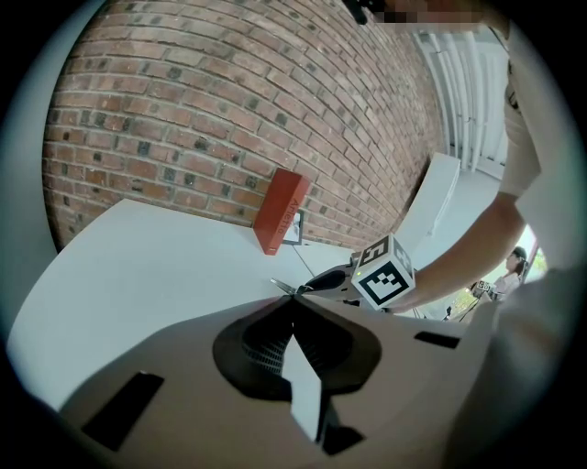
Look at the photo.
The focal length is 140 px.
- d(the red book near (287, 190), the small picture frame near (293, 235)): 0.228 meters
